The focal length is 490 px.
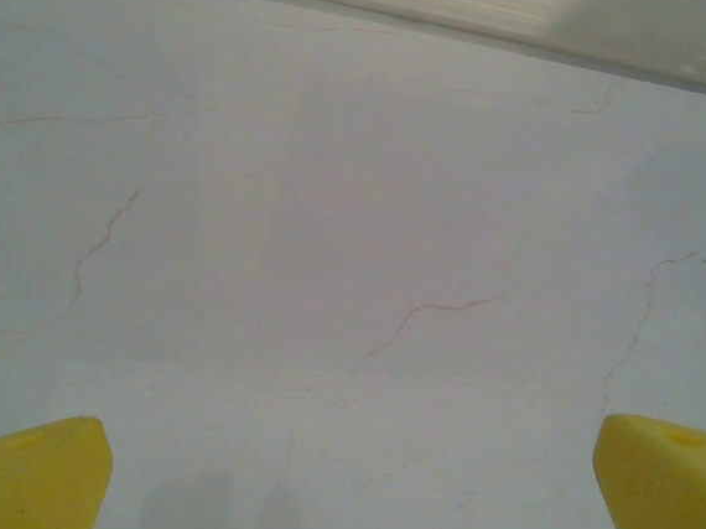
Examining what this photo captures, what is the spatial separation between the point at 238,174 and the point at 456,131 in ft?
0.66

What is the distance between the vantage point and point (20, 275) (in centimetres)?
28.6

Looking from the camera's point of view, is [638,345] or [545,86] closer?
[638,345]

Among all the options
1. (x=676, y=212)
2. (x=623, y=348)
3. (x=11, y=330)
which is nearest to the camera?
(x=11, y=330)

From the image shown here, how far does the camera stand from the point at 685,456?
2.87 inches

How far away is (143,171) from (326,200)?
13.2 cm

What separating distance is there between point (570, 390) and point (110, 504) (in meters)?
0.30

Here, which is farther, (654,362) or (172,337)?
(654,362)

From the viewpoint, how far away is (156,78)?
0.37 metres

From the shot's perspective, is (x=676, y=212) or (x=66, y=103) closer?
(x=66, y=103)

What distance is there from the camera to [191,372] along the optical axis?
0.29 metres

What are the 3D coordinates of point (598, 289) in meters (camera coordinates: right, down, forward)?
(0.202, 0.020, 0.403)

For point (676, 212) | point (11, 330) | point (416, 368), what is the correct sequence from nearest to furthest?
point (11, 330)
point (416, 368)
point (676, 212)

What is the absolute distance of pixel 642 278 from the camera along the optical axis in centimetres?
42.0

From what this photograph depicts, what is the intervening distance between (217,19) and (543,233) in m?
0.34

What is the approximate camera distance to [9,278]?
0.28 m

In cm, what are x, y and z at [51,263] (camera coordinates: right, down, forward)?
(-18.6, -0.1, 29.4)

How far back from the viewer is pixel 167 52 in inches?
15.23

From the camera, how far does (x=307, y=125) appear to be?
1.289ft

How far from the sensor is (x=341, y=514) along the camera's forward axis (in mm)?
279

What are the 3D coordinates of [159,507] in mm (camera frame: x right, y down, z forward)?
(-103, 129, 256)

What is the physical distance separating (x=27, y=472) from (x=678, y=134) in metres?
0.62

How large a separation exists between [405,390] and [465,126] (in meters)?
0.25
